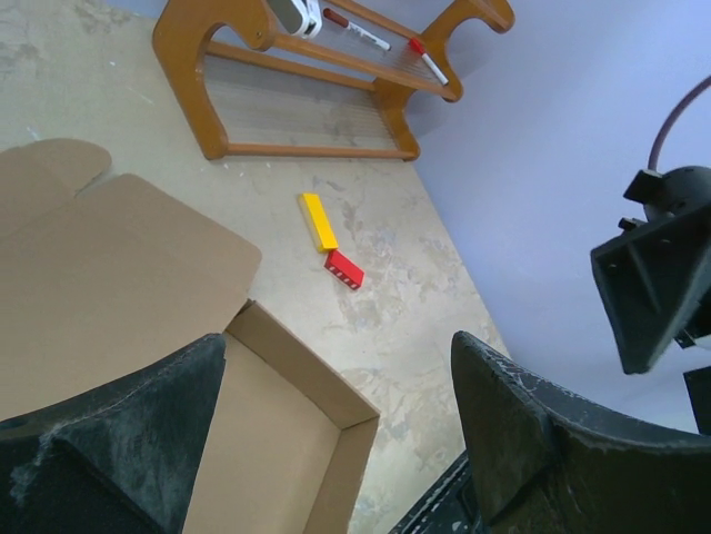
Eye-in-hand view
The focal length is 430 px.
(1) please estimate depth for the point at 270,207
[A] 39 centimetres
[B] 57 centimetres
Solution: [B]
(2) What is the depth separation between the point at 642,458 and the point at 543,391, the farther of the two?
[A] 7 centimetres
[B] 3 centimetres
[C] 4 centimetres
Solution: [C]
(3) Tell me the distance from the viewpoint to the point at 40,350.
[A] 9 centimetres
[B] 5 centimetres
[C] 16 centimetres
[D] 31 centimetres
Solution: [D]
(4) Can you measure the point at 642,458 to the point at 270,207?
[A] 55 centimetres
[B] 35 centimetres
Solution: [A]
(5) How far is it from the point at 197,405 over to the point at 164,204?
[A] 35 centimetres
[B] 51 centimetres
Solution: [A]
